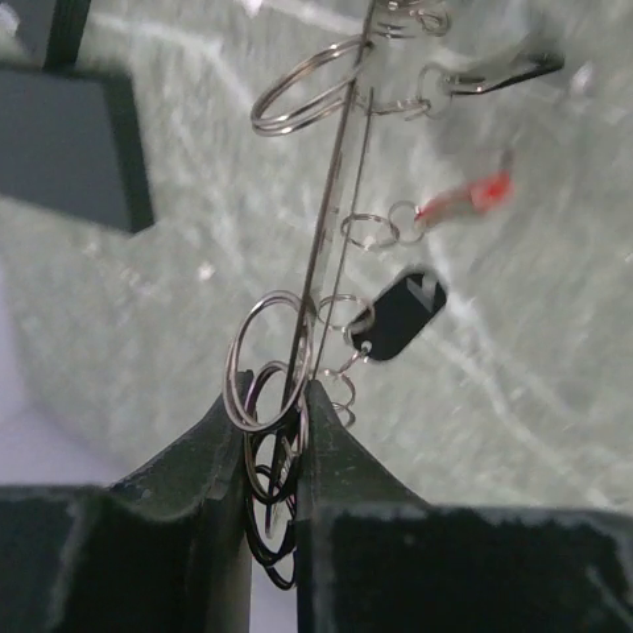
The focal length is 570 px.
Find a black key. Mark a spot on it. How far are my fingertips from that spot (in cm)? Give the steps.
Where the fingertips would meet: at (283, 387), depth ≈ 14.9 cm
Black key: at (398, 313), depth ≈ 32.1 cm
Forward = object depth - fingertip depth = 32.1 - 14.9 = 17.2 cm
Right of the fingertips ≈ 5.8 cm
Down from the fingertips ≈ -2.1 cm
Straight-line distance = √(forward² + right² + down²) = √(17.2² + 5.8² + (-2.1)²) = 18.3 cm
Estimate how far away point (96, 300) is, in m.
0.498
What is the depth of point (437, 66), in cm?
25.1
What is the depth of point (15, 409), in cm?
69.6
